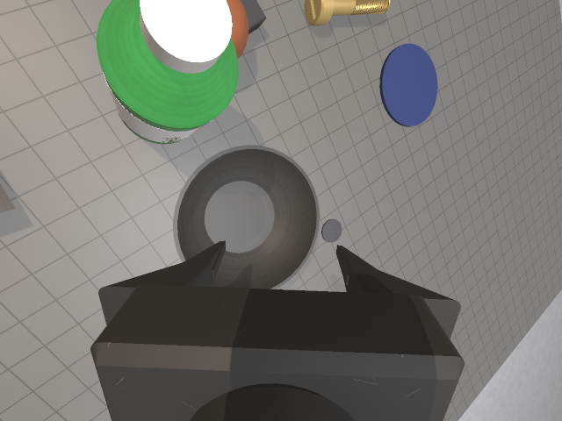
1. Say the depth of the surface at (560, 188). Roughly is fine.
53 cm
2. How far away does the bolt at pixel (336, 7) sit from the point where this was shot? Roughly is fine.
26 cm
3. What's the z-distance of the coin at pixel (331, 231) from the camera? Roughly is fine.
31 cm
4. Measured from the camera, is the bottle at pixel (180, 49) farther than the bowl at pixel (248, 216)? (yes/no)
no
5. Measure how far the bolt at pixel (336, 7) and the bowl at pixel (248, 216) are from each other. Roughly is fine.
20 cm
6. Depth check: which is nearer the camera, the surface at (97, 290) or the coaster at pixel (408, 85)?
the surface at (97, 290)
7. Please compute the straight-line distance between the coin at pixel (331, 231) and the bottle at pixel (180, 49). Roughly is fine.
25 cm
